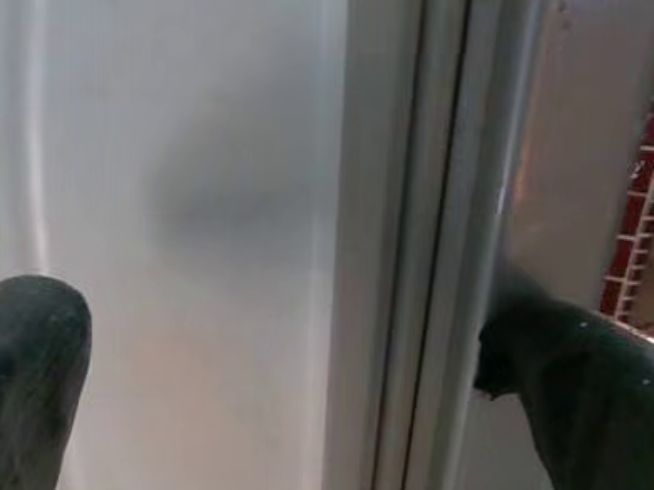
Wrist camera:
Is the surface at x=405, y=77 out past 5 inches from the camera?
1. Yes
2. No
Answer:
2.
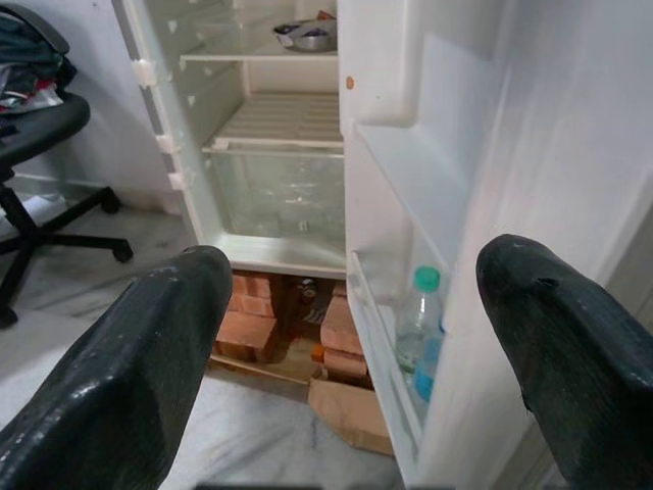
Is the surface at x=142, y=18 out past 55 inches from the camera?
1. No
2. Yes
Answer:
1.
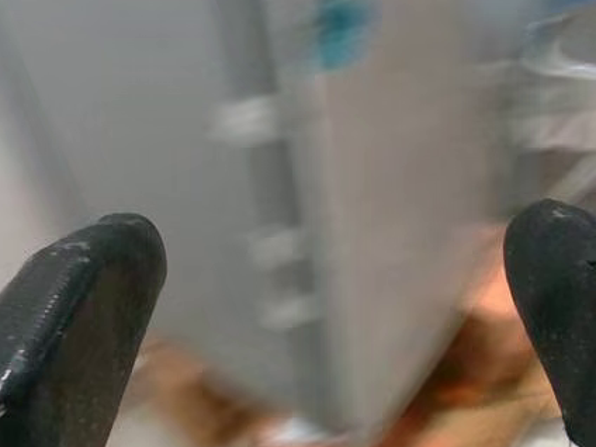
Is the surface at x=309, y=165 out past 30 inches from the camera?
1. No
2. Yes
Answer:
1.
